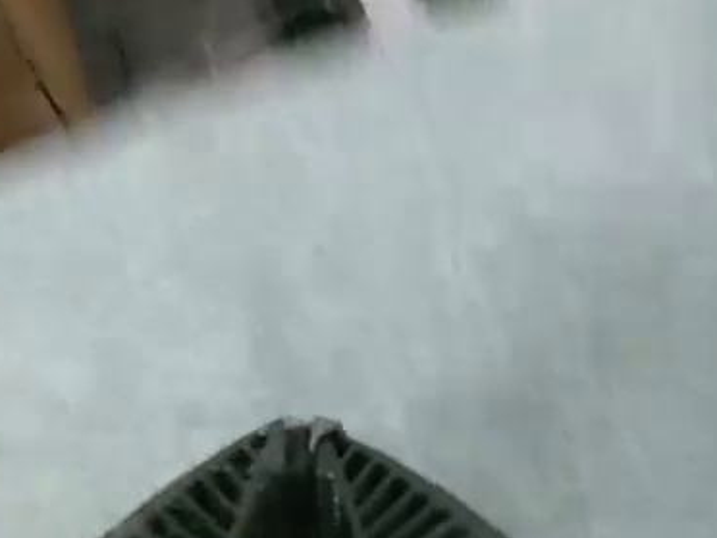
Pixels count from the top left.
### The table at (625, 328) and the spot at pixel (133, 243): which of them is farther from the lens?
the spot at pixel (133, 243)

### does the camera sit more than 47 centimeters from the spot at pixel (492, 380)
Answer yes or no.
no

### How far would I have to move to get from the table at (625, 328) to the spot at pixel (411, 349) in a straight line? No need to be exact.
8 centimeters

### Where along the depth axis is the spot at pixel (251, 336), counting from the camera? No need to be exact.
35 centimeters

